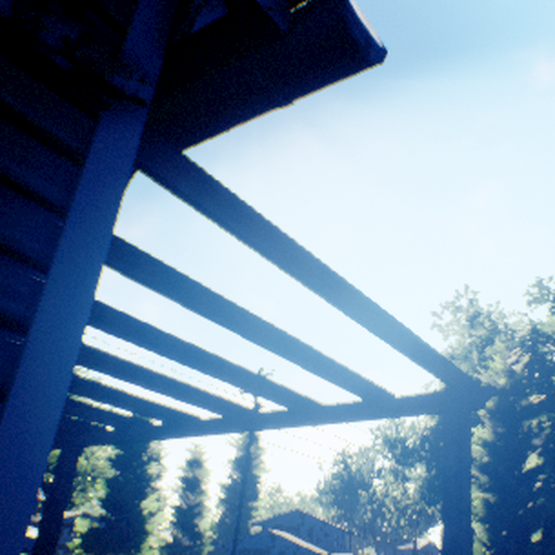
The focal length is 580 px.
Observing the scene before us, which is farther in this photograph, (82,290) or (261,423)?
(261,423)

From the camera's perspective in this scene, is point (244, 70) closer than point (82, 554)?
Yes

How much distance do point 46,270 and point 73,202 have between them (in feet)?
0.67

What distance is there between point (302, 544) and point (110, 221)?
70305 mm

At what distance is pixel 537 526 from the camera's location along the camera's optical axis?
2096 centimetres

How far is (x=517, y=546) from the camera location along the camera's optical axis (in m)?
21.0

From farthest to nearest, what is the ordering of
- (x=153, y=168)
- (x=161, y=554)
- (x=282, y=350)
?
(x=161, y=554), (x=282, y=350), (x=153, y=168)

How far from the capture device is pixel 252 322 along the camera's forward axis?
149 inches

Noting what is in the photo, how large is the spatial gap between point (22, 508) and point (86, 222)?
74 cm

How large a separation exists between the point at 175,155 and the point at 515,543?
25.0 meters

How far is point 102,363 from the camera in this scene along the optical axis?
479 cm

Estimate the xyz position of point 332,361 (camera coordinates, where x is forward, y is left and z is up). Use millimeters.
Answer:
(4351, -430, -640)

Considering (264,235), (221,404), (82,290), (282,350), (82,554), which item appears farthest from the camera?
(82,554)

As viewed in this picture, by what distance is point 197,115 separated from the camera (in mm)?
2334

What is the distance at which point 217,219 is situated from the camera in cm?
258

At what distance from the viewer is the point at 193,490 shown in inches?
2809

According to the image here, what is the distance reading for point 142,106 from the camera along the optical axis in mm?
1947

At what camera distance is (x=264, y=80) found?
2118mm

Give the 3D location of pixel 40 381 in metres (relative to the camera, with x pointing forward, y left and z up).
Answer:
(1.51, 0.55, -0.26)

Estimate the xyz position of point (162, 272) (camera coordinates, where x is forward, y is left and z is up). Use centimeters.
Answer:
(333, 59, 1)

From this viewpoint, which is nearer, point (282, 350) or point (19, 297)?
point (19, 297)

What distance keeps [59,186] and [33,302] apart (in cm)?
33

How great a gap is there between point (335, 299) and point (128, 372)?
2449mm
